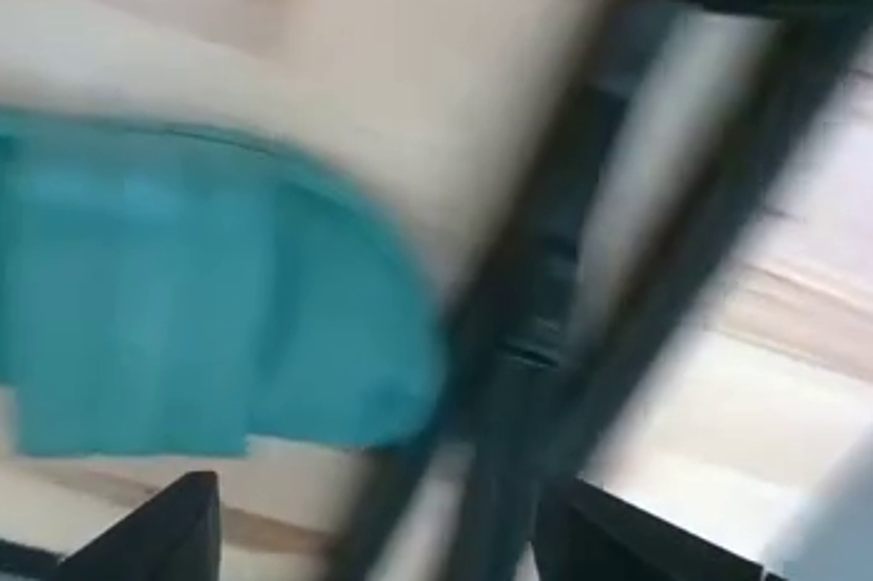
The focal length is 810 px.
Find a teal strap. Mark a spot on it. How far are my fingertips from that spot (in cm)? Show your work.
Where the fingertips would meet: pixel (398, 503), depth: about 10.9 cm
Teal strap: pixel (143, 210), depth: about 22.0 cm
Forward = object depth - fingertip depth = 22.0 - 10.9 = 11.1 cm
Right of the fingertips: about -5.8 cm
Down from the fingertips: about -6.0 cm
Straight-line distance = sqrt(forward^2 + right^2 + down^2) = sqrt(11.1^2 + (-5.8)^2 + (-6.0)^2) = 13.9 cm
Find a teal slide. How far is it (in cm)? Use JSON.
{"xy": [143, 270], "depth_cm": 22.4}
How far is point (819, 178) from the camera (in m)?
0.27
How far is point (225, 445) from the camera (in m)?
0.26
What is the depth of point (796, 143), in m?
0.25
